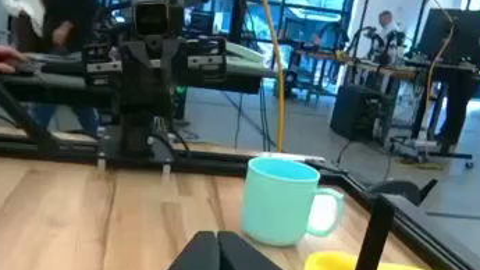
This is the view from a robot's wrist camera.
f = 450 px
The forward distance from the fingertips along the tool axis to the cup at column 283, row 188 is 39.0 cm.
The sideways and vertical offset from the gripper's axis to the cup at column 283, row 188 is 10.7 cm to the right and 14.7 cm down.
